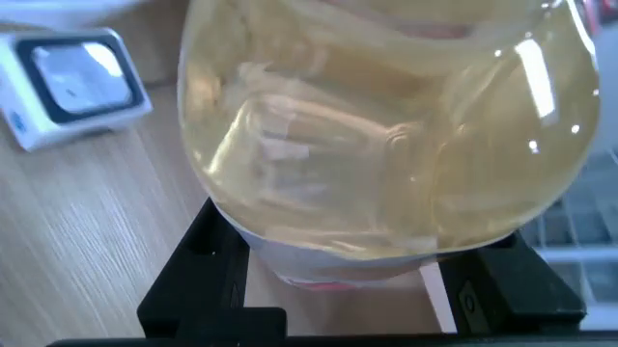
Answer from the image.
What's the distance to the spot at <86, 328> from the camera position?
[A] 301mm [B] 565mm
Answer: [A] 301mm
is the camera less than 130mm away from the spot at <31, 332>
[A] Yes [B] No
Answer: [B] No
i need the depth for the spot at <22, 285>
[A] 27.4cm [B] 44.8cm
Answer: [A] 27.4cm
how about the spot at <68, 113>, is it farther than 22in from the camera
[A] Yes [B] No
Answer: [B] No
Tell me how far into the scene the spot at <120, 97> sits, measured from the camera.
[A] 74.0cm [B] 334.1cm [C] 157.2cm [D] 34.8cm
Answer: [D] 34.8cm
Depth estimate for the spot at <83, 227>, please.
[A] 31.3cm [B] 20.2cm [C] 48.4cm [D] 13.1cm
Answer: [A] 31.3cm
